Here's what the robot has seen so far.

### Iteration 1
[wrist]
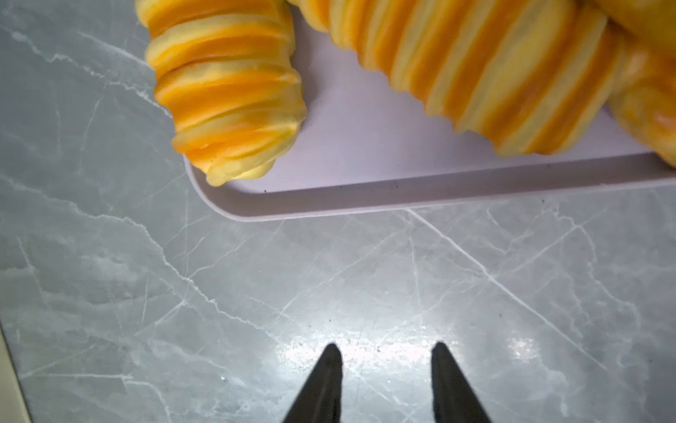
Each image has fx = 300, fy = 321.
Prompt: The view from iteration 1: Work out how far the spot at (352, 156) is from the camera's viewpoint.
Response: 155 millimeters


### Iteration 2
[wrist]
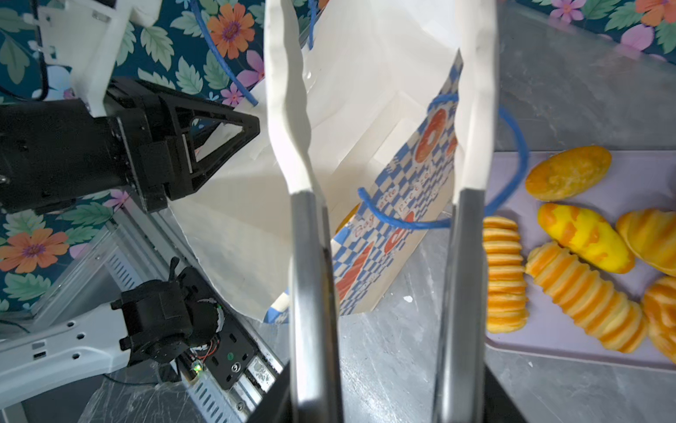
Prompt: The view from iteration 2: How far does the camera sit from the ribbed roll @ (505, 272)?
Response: 367 millimeters


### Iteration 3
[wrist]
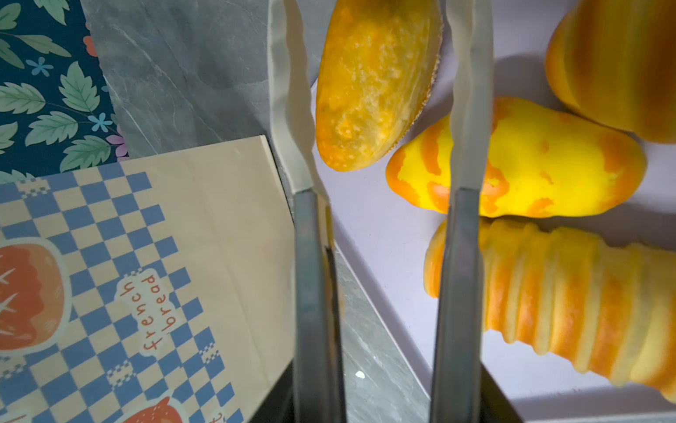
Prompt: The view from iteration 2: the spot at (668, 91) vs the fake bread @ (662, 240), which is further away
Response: The spot at (668, 91)

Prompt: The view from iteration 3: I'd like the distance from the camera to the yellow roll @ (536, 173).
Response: 121 millimeters


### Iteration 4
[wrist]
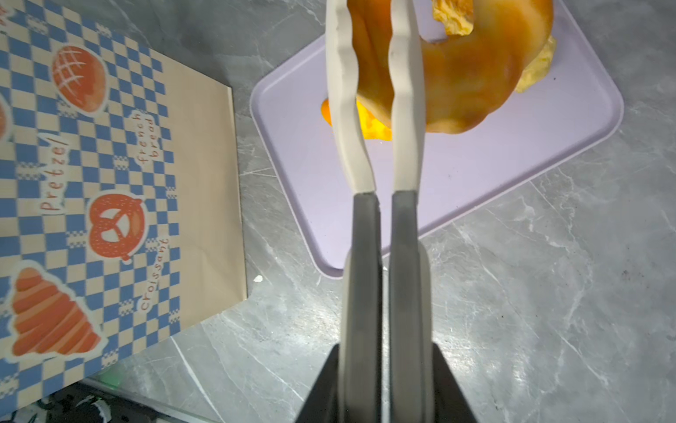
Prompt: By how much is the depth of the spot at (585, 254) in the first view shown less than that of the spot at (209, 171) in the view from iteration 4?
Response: 253 millimeters

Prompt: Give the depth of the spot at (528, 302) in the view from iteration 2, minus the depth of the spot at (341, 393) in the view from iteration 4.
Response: 308 millimeters


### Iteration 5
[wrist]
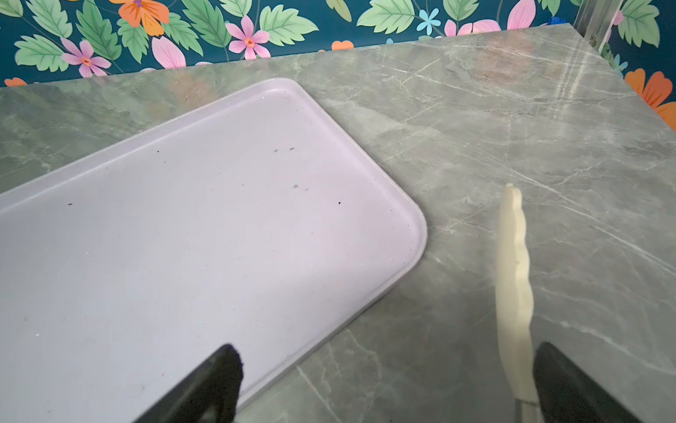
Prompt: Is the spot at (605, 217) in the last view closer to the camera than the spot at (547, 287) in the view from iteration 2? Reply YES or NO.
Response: YES

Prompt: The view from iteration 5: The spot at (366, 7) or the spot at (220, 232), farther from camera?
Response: The spot at (366, 7)

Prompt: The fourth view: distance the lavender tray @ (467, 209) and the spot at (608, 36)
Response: 228 millimeters

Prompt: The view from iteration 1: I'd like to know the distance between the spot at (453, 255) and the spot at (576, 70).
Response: 94 millimeters

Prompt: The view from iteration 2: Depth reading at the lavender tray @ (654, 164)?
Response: 358 millimeters

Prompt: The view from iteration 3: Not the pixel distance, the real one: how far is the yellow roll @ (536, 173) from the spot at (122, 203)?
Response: 253 millimeters

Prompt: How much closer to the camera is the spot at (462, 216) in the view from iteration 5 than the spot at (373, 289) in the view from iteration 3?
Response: 58 millimeters

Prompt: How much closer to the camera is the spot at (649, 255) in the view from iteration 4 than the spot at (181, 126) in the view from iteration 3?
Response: 162 millimeters

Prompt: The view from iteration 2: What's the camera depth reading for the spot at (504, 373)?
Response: 376 millimeters

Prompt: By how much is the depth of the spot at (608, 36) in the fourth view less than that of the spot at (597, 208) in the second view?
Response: 113 millimeters

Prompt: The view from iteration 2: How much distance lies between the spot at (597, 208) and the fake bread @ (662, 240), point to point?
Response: 84 millimeters

